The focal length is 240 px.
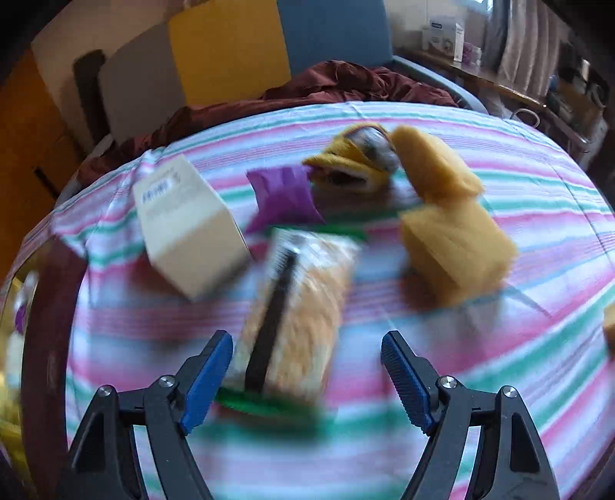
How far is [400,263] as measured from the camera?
14.5 cm

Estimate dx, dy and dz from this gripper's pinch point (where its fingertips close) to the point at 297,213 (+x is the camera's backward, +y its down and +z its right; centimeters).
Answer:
(-2.3, -7.3, -0.7)

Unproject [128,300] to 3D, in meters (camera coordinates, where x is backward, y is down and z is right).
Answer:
(-0.147, 0.025, -0.140)

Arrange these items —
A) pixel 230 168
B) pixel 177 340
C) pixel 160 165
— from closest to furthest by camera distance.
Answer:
pixel 177 340 → pixel 230 168 → pixel 160 165

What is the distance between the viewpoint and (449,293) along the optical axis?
11.1 centimetres

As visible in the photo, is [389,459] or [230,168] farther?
[230,168]

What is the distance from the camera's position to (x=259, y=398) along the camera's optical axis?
0.317ft

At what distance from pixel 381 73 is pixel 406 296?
23.03 inches

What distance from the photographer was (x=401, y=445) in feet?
0.290

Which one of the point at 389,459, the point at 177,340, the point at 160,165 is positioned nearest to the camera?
the point at 389,459

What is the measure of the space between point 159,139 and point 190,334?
1.188ft

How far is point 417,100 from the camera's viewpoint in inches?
14.89

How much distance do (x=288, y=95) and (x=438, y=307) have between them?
451 mm

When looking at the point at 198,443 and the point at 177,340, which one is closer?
the point at 198,443

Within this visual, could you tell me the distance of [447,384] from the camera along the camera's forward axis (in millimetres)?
68

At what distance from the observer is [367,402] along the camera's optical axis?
105mm

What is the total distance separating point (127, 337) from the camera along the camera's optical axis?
0.131 meters

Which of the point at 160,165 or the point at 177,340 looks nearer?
the point at 177,340

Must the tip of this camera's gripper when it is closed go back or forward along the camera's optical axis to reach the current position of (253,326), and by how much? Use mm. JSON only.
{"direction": "back", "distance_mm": 20}

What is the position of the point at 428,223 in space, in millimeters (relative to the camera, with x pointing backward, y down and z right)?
(-120, -26, 70)

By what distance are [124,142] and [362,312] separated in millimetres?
602

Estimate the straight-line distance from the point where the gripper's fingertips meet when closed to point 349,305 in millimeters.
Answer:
29

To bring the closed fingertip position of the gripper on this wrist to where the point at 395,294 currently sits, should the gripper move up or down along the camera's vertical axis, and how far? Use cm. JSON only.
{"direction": "up", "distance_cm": 2.2}

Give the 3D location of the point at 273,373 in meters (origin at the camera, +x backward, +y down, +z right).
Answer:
(-0.097, 0.046, -0.015)

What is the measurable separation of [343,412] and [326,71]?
0.549m

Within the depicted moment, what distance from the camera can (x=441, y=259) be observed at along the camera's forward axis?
0.110 m

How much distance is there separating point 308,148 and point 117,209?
247 millimetres
